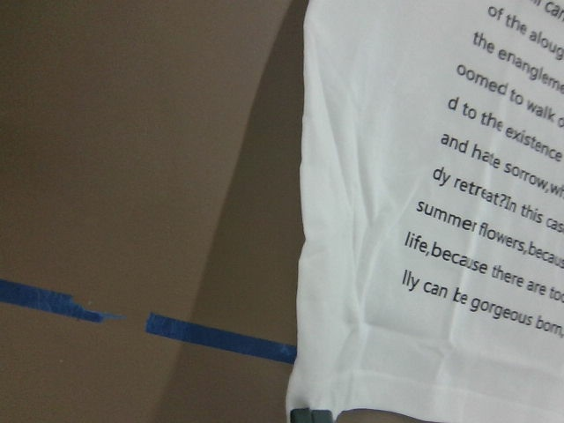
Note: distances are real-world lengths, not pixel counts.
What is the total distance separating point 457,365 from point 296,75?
7.96 inches

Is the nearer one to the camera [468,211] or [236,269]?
[236,269]

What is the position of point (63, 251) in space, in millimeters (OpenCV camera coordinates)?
(-104, 18, 195)

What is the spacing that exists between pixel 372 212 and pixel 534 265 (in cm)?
12.7

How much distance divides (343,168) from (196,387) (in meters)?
0.141

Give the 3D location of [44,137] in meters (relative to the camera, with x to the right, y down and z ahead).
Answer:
(-0.112, -0.036, 0.192)

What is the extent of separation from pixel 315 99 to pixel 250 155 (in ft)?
0.155

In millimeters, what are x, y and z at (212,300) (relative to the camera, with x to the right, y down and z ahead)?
(-37, 46, 216)

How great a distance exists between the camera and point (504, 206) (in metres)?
0.266

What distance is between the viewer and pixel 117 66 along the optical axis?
0.201m

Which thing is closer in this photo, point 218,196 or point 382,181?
point 218,196

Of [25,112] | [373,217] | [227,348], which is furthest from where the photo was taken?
[373,217]

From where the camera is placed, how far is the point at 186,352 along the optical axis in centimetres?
21.2

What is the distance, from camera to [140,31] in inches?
8.02

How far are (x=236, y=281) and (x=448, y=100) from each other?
16.9cm

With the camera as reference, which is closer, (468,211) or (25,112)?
(25,112)

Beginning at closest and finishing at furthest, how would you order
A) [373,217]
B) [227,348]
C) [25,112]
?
[25,112] < [227,348] < [373,217]

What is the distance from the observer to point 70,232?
19.6 cm

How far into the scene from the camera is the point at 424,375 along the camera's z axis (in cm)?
25.1

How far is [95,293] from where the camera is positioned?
200 millimetres

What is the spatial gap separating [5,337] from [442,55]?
0.926ft

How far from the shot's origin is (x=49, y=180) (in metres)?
0.193

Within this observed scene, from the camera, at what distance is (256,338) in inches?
8.77
